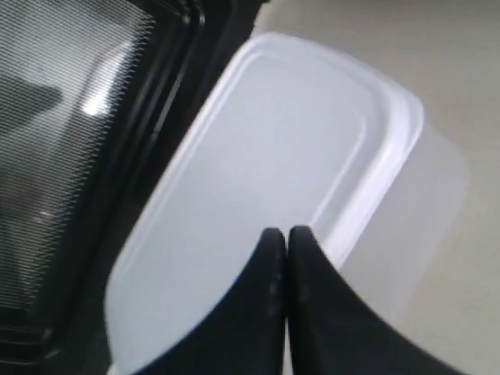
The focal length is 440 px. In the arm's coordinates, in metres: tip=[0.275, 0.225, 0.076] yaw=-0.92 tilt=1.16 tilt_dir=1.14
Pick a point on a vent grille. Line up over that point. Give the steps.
Vent grille: pixel (75, 40)
Going straight down, the gripper lands at: (449, 315)
Offset right in the picture ≈ -0.158 m
Offset up in the picture ≈ 0.173 m
Picture right, in the arm's axes = (cos(yaw), sin(yaw)) = (cos(-0.92), sin(-0.92)) = (0.606, -0.796)
Picture up, in the arm's axes = (-sin(yaw), cos(yaw)) = (0.796, 0.606)
Move = offset right · picture right + offset up · picture up = -0.158 · (0.606, -0.796) + 0.173 · (0.796, 0.606) = (0.042, 0.231) m
Target = tip + move = (0.275, 0.225) + (0.042, 0.231) = (0.317, 0.456) m
Distance to move = √(0.042² + 0.231²) = 0.235 m
Lined up already (within 0.02 m)? 0.235 ≥ 0.02, so no
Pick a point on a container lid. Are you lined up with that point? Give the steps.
Container lid: pixel (274, 113)
Going straight down, the gripper lands at: (449, 315)
Offset right in the picture ≈ -0.049 m
Offset up in the picture ≈ 0.097 m
Picture right, in the arm's axes = (cos(yaw), sin(yaw)) = (cos(-0.92), sin(-0.92)) = (0.606, -0.796)
Picture up, in the arm's axes = (-sin(yaw), cos(yaw)) = (0.796, 0.606)
Move = offset right · picture right + offset up · picture up = -0.049 · (0.606, -0.796) + 0.097 · (0.796, 0.606) = (0.048, 0.098) m
Target = tip + move = (0.275, 0.225) + (0.048, 0.098) = (0.323, 0.323) m
Distance to move = √(0.048² + 0.098²) = 0.109 m
Lined up (within 0.02 m)? 0.109 ≥ 0.02, so no
